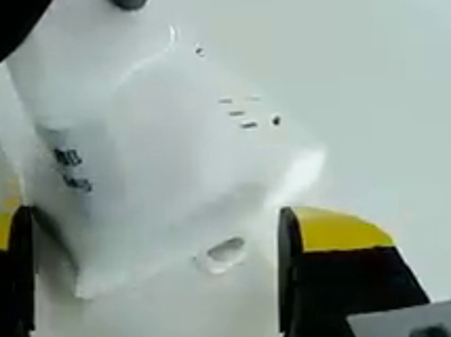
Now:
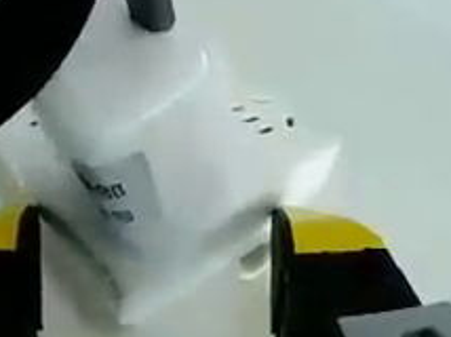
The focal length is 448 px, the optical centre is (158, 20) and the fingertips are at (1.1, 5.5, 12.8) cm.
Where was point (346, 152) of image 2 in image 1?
[334, 155]
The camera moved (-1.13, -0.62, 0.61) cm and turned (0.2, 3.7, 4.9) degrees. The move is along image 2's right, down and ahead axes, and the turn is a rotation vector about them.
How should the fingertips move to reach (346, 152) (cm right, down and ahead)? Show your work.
In image 1: (334, 155)
Lens distortion: too large to triangulate
Depth by eye: about 16.7 cm
Right of the camera: about 7.8 cm
Down from the camera: about 5.4 cm
From the fingertips = (right, down, depth) - fingertips = (7.8, 5.4, 16.7) - (1.1, 5.5, 12.8) = (6.7, -0.1, 3.9) cm
Between the fingers? no
